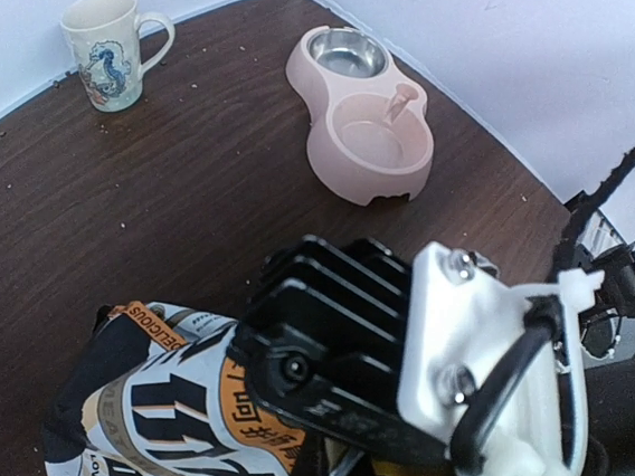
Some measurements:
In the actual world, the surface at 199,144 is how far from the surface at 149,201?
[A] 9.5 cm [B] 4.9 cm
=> A
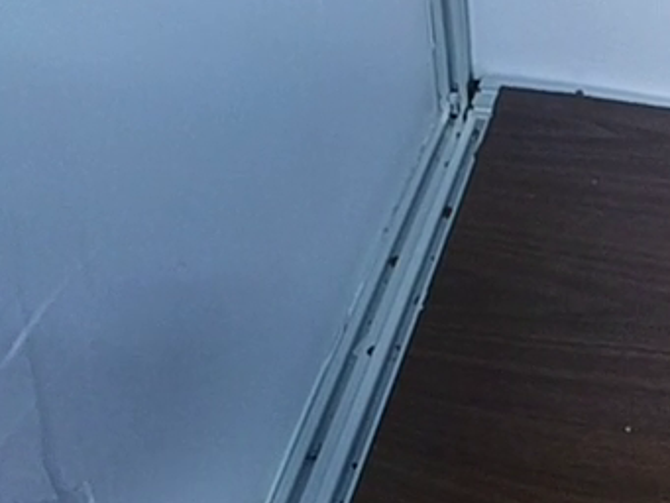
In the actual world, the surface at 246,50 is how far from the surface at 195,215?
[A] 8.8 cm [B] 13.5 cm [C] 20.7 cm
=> A
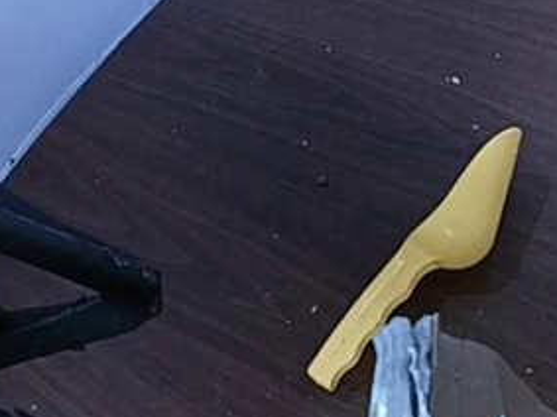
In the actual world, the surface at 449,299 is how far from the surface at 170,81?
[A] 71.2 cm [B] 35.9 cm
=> B
